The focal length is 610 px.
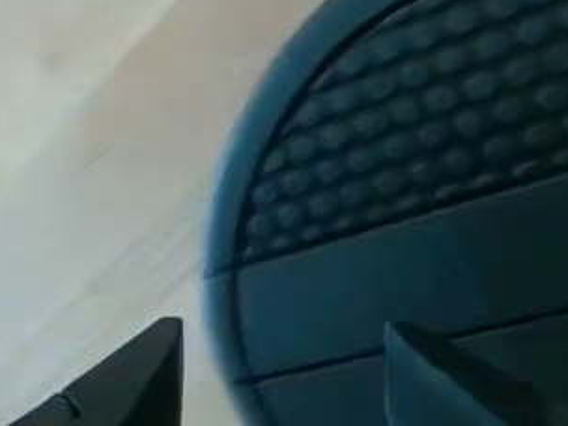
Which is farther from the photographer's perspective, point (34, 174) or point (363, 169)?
point (34, 174)

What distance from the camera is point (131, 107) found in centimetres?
19.7

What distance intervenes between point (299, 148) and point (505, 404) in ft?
0.259

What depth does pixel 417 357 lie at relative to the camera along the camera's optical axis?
89 mm

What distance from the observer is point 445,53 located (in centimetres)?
13.0

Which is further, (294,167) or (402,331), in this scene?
(294,167)

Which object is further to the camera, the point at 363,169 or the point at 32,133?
the point at 32,133

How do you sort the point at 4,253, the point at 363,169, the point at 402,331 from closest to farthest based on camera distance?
1. the point at 402,331
2. the point at 363,169
3. the point at 4,253

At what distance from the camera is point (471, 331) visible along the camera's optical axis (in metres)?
0.141

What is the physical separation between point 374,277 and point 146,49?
10.6 cm

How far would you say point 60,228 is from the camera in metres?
0.208

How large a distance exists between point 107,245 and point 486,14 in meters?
0.139

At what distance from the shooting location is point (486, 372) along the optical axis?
8.4 cm

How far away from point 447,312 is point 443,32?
0.201 ft

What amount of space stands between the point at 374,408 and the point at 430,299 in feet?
0.100

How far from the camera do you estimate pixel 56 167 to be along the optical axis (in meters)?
0.204

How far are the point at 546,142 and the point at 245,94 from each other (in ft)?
0.302

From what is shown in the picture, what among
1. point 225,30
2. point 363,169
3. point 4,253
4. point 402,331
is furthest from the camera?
point 4,253

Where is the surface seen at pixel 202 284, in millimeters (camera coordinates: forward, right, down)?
(202, -28, 24)

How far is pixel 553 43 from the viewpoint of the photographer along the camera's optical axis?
5.00 inches

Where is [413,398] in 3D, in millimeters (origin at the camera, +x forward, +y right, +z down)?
(90, 19, 28)

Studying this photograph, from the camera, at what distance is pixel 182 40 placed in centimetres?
19.1

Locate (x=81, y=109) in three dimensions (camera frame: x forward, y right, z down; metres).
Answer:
(0.200, -0.068, -0.035)
